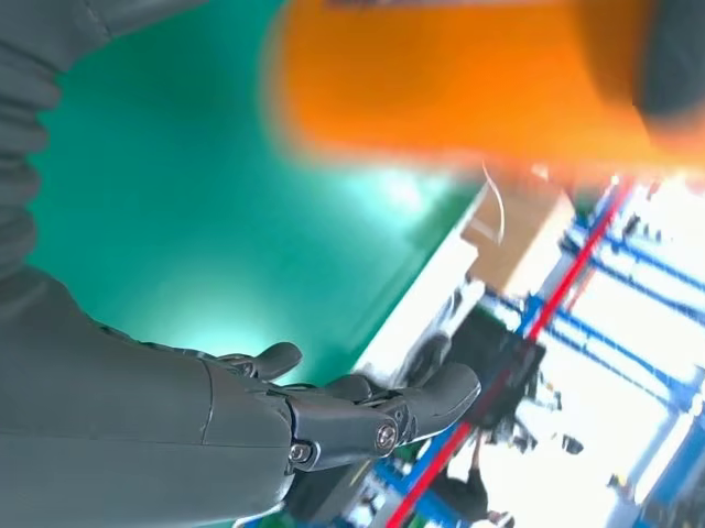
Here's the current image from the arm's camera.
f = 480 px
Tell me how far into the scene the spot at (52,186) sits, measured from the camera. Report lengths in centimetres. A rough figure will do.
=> Roughly 27 centimetres from the viewpoint.
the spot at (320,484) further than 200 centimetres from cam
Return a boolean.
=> false
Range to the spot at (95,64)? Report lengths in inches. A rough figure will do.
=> Around 10 inches.
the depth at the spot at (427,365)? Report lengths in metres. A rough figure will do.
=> Approximately 1.11 metres.
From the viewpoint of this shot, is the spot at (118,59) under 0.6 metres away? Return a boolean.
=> true
